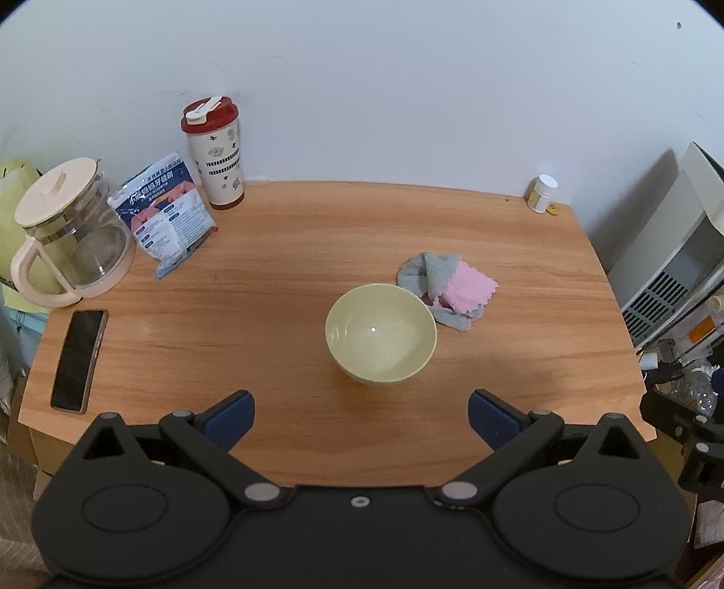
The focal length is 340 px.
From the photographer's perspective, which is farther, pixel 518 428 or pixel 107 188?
pixel 107 188

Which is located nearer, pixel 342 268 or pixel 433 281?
pixel 433 281

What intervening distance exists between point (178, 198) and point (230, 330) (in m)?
0.22

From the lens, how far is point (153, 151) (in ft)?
1.59

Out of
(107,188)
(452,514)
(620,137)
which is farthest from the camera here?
(620,137)

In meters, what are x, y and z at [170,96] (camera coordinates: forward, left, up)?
(0.403, 0.309, 0.343)

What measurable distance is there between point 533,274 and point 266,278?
41.2cm

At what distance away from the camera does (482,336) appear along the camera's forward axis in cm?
43.1

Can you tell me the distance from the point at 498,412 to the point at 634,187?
766 millimetres

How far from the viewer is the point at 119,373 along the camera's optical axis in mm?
365

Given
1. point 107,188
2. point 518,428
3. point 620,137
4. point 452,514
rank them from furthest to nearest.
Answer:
point 620,137, point 107,188, point 518,428, point 452,514

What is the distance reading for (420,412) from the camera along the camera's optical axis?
373 mm

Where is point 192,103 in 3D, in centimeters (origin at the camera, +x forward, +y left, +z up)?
(42.2, 27.4, 33.1)

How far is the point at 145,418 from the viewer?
1.113 ft

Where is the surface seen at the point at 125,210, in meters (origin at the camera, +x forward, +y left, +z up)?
(0.386, 0.341, 0.143)

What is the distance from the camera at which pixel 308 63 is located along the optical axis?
1.288ft

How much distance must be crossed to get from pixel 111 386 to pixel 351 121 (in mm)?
527

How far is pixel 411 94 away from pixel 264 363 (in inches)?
17.27

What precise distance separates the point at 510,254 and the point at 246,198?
0.46 metres

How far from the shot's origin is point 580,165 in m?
0.52

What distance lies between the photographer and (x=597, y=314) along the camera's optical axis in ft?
1.52

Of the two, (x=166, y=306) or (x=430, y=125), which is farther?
(x=430, y=125)

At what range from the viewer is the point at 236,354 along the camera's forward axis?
1.306 ft
